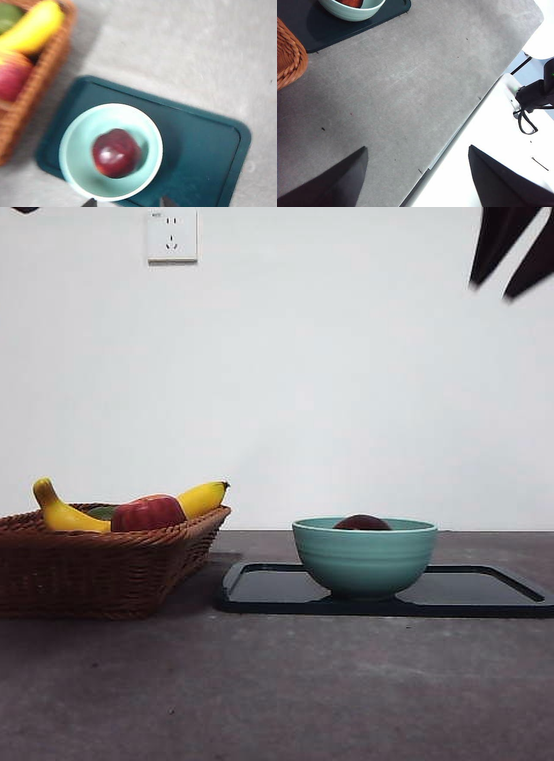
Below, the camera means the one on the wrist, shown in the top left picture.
the bowl located at column 74, row 166 left-right relation to gripper = left
the bowl located at column 74, row 166 distance along gripper axis (cm) = 19.7
